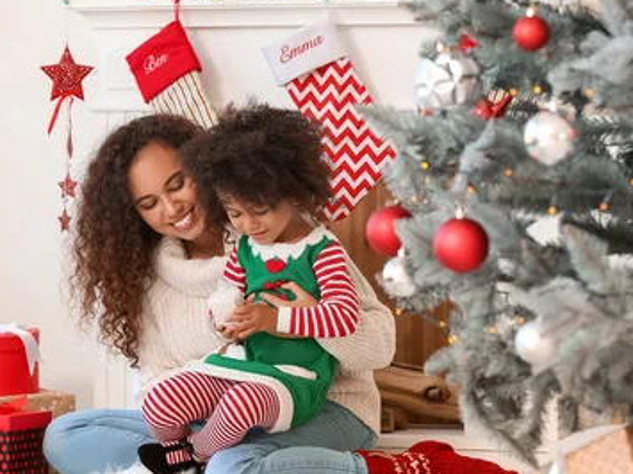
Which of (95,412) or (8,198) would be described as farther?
(8,198)

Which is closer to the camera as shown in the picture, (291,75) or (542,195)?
(542,195)

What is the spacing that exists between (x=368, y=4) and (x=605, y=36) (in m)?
2.76

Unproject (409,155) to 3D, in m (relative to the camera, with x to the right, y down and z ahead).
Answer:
(0.11, -0.10, 2.90)

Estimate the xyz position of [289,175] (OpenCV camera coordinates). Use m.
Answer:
(-0.05, -0.11, 4.37)

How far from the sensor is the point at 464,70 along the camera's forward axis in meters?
2.85

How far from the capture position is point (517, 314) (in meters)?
2.78

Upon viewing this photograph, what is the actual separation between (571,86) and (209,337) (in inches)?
83.3

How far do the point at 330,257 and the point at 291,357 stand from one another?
0.21 meters

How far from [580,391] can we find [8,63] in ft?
13.1

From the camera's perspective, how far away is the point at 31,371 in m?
5.25

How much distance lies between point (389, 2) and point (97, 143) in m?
0.74

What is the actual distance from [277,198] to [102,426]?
0.66 m

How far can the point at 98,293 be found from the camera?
512 centimetres

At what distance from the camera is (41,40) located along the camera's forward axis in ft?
21.4

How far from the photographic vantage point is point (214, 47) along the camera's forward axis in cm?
561

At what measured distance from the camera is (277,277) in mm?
4418

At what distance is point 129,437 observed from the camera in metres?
4.65

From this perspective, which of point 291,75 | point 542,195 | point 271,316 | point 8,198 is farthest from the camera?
point 8,198

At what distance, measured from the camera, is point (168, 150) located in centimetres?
470

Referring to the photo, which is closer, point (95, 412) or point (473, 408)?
point (473, 408)

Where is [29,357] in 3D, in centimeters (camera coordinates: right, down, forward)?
(-62, 26, 521)

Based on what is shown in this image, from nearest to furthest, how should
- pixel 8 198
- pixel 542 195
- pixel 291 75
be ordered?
1. pixel 542 195
2. pixel 291 75
3. pixel 8 198
